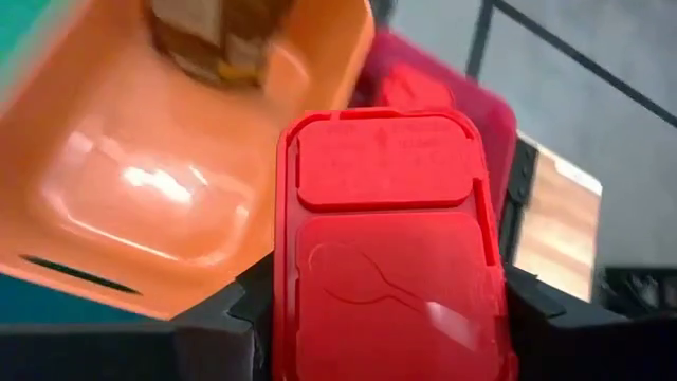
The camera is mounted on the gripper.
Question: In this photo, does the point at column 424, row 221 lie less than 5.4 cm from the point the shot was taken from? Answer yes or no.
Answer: no

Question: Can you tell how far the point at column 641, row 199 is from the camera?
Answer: roughly 193 cm

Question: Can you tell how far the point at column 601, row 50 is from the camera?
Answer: roughly 206 cm

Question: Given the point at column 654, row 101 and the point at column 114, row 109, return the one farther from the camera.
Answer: the point at column 654, row 101

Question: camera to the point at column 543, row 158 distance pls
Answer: roughly 36 cm

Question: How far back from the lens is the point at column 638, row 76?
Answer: roughly 216 cm

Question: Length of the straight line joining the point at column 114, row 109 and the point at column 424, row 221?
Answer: roughly 22 cm

